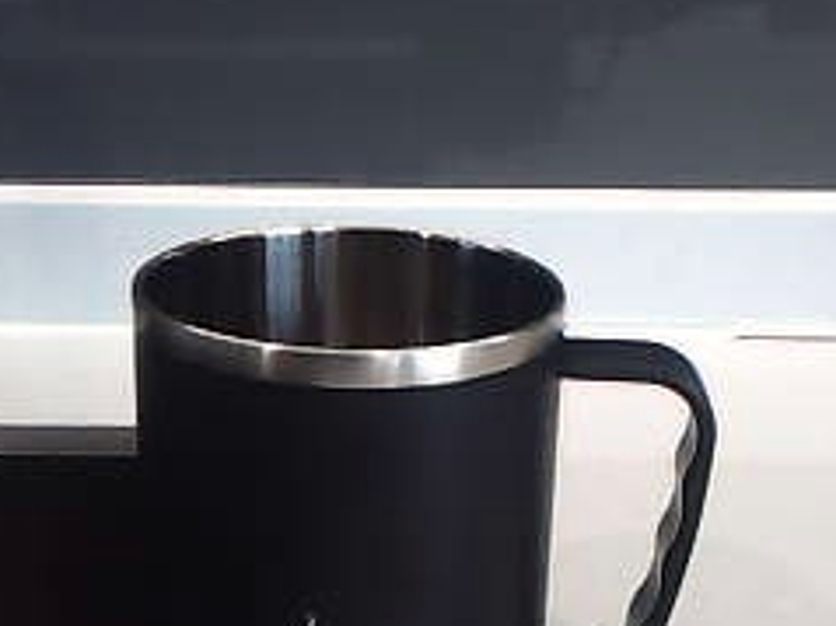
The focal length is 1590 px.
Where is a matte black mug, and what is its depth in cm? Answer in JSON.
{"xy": [351, 543], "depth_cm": 28.2}
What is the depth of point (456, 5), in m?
0.595
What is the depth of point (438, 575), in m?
0.284
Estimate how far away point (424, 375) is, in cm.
27.1
